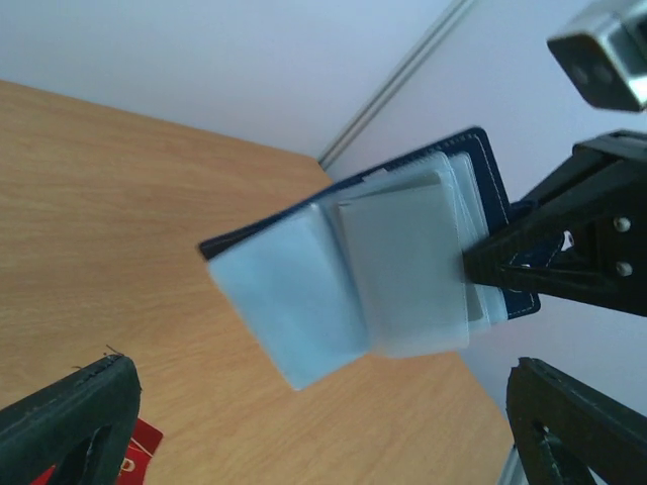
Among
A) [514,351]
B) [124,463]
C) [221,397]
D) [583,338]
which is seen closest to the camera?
[124,463]

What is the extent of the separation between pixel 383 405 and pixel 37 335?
394 mm

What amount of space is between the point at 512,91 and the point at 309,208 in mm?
704

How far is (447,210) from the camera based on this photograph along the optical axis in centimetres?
18.0

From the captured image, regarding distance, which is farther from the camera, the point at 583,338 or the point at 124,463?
the point at 583,338

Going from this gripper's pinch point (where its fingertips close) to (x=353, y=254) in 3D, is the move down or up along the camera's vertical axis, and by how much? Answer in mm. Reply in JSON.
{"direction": "up", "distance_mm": 26}

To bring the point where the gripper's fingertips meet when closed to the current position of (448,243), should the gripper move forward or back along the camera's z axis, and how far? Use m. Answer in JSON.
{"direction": "forward", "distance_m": 0.092}

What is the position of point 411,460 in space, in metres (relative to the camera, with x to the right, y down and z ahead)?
(0.112, 0.269, 0.479)

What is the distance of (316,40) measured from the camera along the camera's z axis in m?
0.671

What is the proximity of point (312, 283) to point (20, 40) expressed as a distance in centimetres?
46.9

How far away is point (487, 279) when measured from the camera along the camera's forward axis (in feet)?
0.618

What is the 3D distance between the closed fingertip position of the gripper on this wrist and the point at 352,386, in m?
0.432

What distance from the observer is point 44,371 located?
287 millimetres

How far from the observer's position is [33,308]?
31.1cm

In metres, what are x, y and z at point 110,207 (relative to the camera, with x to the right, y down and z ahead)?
(-0.230, -0.035, 0.432)

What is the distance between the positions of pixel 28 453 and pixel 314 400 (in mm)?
409

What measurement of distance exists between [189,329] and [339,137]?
25.85 inches

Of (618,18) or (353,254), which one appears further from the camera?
(353,254)

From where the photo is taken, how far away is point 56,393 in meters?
0.072

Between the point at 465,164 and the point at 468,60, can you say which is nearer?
the point at 465,164

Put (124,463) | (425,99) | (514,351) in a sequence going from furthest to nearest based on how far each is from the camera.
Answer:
(425,99) → (514,351) → (124,463)

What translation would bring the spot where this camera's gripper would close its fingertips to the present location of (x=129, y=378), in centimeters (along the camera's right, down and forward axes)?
(-4.4, -0.2, -0.5)

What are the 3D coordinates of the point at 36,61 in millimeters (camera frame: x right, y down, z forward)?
(-331, -209, 458)

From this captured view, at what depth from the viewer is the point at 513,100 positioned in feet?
2.414

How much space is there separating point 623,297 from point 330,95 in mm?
717

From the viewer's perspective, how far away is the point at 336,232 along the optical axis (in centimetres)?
20.0

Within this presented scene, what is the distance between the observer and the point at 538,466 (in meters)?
0.081
